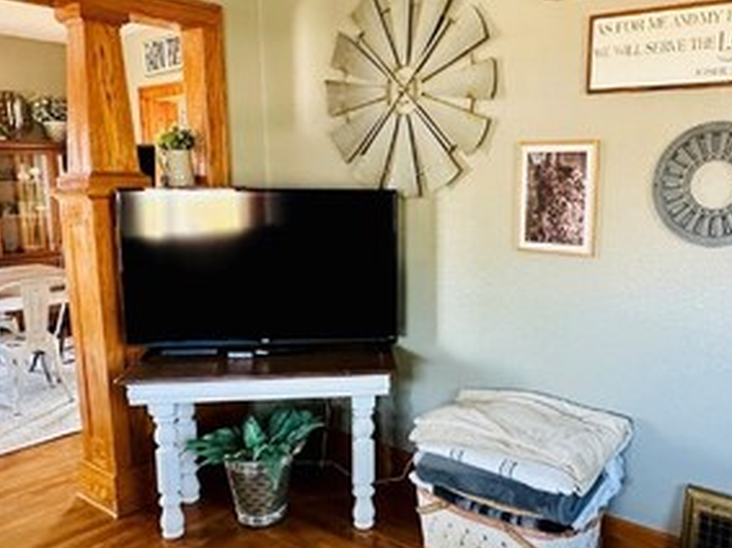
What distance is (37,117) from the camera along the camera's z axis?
601 cm

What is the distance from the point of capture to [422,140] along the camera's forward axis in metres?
2.54

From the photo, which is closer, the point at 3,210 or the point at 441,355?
the point at 441,355

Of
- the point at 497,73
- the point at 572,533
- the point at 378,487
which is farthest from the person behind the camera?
the point at 378,487

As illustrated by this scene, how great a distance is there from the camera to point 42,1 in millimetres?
2516

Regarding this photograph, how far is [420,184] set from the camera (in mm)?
2584

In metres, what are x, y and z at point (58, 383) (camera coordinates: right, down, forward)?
(-2.01, 0.74, 4.56)

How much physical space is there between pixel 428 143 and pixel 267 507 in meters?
1.57

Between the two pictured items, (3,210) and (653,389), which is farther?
(3,210)

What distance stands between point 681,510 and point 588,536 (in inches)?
13.5

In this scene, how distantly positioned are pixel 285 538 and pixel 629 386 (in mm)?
1423

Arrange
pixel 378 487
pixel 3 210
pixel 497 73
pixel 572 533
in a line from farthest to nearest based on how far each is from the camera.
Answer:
pixel 3 210 > pixel 378 487 > pixel 497 73 > pixel 572 533

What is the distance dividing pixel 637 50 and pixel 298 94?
5.05 ft

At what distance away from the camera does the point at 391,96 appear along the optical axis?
263 cm

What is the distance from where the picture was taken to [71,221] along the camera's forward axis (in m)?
2.80

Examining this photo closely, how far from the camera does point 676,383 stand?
6.52 feet

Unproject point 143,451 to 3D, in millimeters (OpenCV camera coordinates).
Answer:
(-909, 753, 2832)

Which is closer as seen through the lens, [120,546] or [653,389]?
[653,389]

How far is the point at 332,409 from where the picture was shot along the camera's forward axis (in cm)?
313

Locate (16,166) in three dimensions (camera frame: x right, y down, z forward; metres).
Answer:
(-2.91, -0.90, 5.91)

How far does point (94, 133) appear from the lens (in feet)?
8.67

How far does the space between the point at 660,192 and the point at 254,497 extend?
6.18ft

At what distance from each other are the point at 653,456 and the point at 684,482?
4.8 inches
